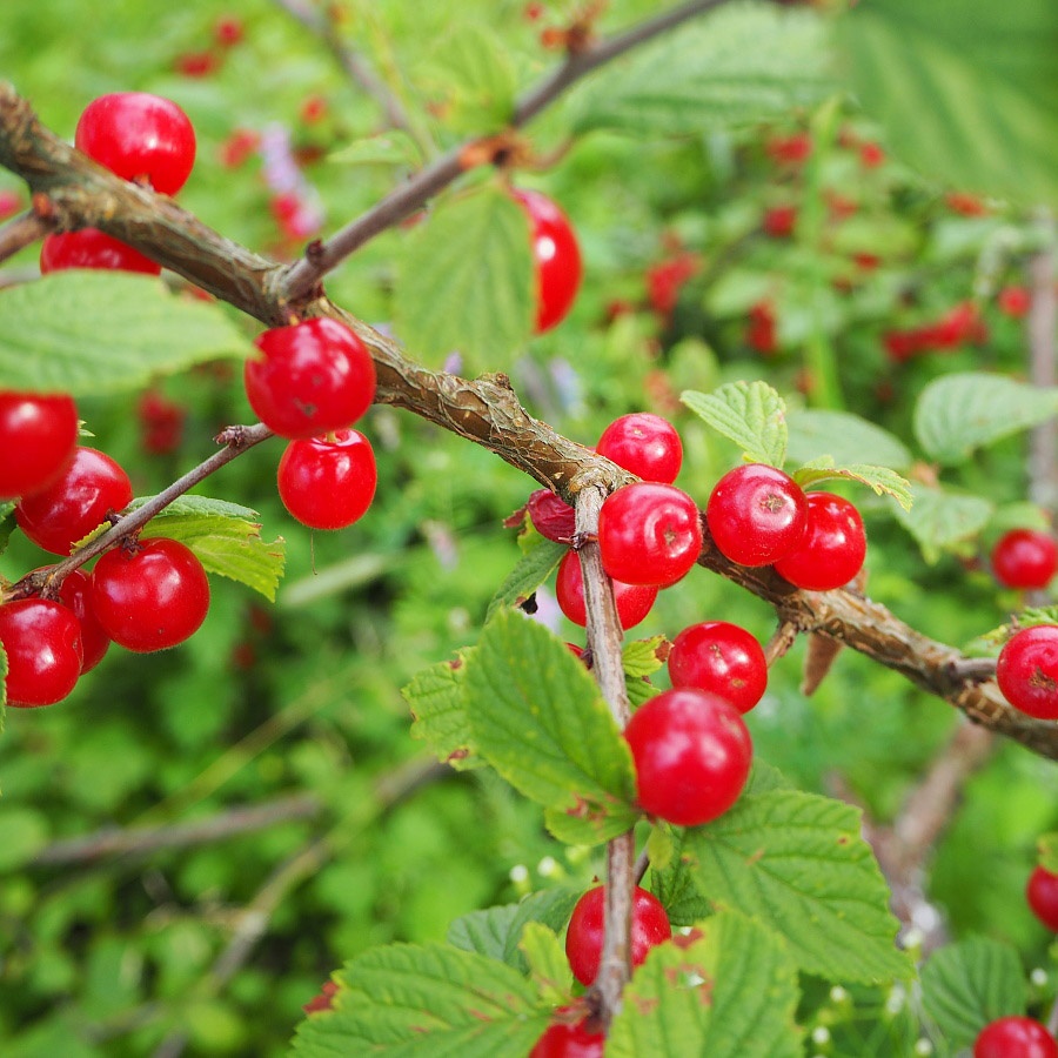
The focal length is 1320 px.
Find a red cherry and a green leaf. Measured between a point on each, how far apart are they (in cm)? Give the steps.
Red cherry: pixel (551, 258), depth ≈ 12.6 cm
Green leaf: pixel (803, 882), depth ≈ 10.6 cm
Offset across the image ≈ 5.8 cm
Depth offset = 12.6 - 10.6 = 2.0 cm
Total distance = sqrt(offset across the image^2 + depth offset^2) = sqrt(5.8^2 + 2.0^2) = 6.1 cm
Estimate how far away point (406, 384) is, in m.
0.122
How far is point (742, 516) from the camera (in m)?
0.124
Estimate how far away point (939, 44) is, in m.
0.085
